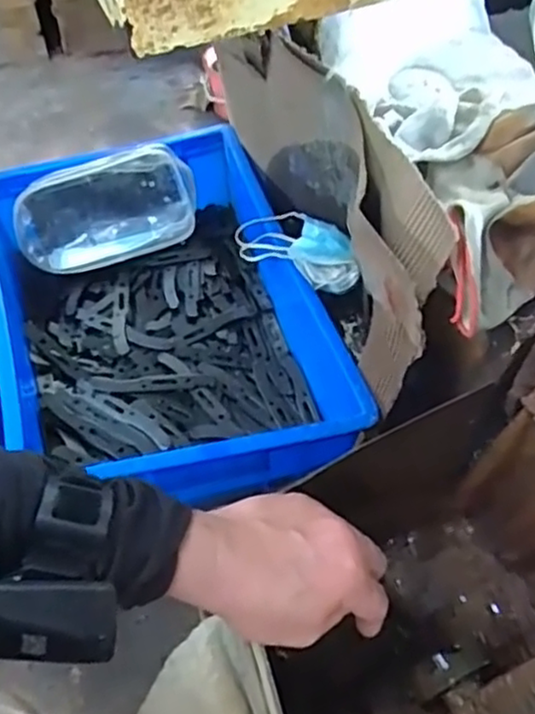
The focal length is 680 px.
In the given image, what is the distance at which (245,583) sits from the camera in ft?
1.228

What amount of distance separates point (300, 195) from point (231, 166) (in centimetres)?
14.2

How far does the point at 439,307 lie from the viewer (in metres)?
0.557

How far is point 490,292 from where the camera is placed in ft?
1.576

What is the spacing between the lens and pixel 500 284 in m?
0.476

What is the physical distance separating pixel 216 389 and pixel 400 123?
32.1 cm

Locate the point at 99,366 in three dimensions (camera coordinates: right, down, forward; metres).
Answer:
(-0.173, 0.009, 0.711)

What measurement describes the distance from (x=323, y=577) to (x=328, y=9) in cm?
36.7

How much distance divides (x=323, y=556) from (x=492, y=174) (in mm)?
318

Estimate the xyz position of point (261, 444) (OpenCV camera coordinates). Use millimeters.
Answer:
(-5, 71, 563)

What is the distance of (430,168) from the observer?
51.2cm

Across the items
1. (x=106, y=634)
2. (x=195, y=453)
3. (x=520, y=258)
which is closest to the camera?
(x=106, y=634)

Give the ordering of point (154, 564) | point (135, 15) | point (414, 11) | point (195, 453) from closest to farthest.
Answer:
1. point (154, 564)
2. point (135, 15)
3. point (195, 453)
4. point (414, 11)

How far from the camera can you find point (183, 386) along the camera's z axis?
70.0cm

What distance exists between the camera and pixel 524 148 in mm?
515

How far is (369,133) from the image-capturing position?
0.497m

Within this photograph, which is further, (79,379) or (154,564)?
(79,379)

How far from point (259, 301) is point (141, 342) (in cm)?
13.9

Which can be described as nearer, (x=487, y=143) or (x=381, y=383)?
(x=487, y=143)

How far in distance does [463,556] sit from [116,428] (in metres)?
0.348

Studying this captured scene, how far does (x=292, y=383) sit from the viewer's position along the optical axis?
713 millimetres

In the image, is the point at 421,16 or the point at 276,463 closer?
the point at 276,463

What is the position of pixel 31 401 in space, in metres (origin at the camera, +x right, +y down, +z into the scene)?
(-0.232, 0.043, 0.684)
